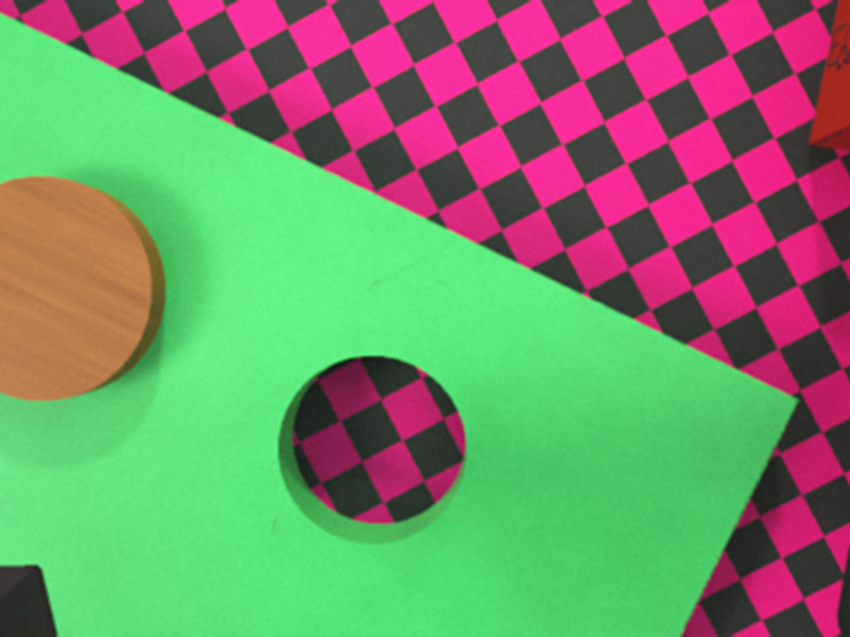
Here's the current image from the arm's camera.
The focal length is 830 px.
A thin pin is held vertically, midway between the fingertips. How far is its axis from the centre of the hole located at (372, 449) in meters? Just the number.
0.017
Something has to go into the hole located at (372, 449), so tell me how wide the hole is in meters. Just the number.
0.032
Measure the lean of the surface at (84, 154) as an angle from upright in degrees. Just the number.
90
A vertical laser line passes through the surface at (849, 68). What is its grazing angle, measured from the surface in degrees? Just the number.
0
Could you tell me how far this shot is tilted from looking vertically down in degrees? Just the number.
2
